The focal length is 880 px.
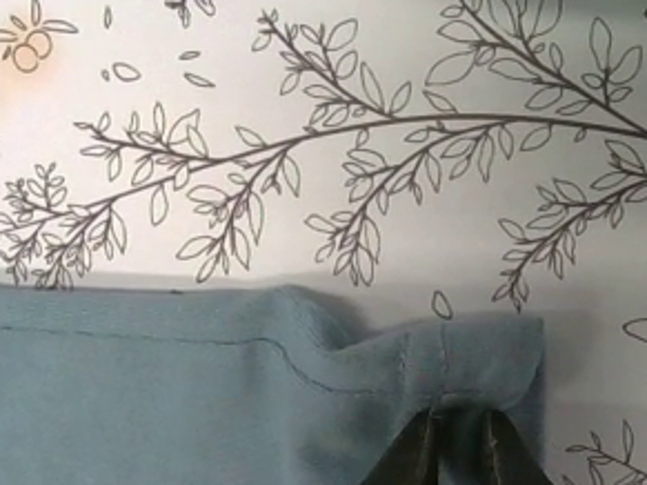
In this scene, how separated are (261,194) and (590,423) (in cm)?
7.0

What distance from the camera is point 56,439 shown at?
17.7 cm

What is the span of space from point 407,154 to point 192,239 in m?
0.04

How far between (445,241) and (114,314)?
0.07 metres

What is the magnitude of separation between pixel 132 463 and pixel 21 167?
2.33 inches

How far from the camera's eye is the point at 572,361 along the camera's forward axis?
0.465ft

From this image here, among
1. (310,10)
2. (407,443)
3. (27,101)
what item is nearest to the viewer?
(407,443)

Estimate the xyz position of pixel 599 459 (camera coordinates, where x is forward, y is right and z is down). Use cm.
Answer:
(14.2, 4.7, 3.7)

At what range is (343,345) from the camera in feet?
0.51

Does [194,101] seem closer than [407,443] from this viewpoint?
No

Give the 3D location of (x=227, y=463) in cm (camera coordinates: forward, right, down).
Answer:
(16.6, -1.8, 4.2)

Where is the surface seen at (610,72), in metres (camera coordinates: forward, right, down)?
(0.134, 0.045, -0.027)

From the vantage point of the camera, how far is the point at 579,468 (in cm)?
14.3

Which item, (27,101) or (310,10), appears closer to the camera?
(310,10)

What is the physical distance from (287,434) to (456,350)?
0.04 metres

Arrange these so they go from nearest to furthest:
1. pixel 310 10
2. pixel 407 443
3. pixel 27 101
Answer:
pixel 407 443 < pixel 310 10 < pixel 27 101

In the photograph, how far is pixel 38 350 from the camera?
0.18 metres

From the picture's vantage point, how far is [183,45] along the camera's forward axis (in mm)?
160

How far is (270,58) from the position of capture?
6.08 inches

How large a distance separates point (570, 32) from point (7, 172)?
4.20 inches

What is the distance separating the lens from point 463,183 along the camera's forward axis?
145 millimetres

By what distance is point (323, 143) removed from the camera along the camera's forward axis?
0.501 feet
